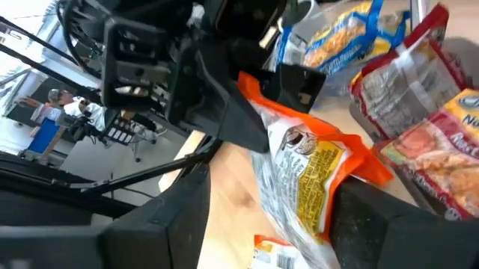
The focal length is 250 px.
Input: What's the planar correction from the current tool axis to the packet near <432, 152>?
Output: 7.3 inches right; 1.9 inches down
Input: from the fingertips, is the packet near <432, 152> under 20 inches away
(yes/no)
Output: Yes
